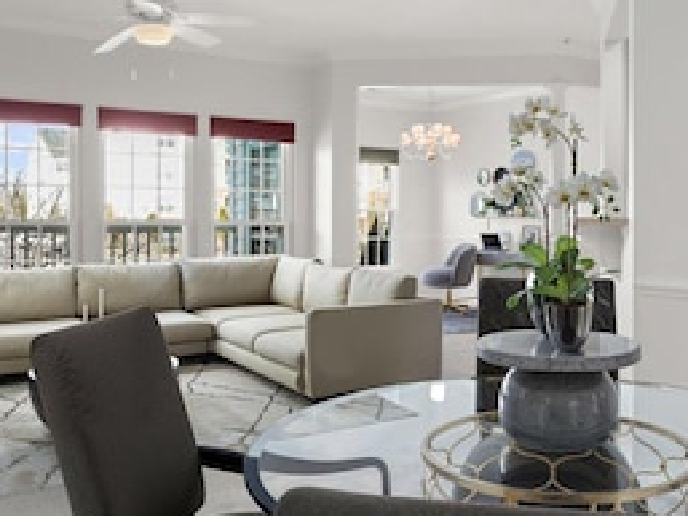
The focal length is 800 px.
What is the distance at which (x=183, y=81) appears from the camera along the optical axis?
281 inches

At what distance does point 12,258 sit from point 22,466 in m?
3.07

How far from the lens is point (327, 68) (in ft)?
24.4

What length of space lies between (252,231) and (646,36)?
5.13 metres

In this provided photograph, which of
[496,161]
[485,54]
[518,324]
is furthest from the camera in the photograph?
[496,161]

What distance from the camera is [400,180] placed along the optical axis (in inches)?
435

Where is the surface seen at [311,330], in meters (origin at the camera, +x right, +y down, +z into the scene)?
(-0.16, 0.41, 4.78)

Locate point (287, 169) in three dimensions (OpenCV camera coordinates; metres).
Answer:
(-0.51, -0.87, 7.78)

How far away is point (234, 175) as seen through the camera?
7556 millimetres

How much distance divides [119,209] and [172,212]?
0.46 meters

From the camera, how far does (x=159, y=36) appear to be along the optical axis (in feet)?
15.9

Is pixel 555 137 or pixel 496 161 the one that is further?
pixel 496 161

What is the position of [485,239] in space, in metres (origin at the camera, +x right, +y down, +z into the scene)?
(1.81, -0.25, 9.92)

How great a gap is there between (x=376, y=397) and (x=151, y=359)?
2.10ft

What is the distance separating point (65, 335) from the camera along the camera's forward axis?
1638mm

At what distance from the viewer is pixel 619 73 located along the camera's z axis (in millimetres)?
5048

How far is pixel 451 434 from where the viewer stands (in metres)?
1.82

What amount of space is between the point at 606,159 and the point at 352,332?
2.02 m

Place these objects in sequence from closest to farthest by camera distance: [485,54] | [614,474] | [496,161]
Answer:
1. [614,474]
2. [485,54]
3. [496,161]

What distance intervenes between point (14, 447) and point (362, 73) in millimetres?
4440

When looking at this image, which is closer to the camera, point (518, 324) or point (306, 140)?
point (518, 324)

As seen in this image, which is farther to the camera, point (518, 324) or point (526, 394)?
point (518, 324)

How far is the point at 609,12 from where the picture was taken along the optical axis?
184 inches
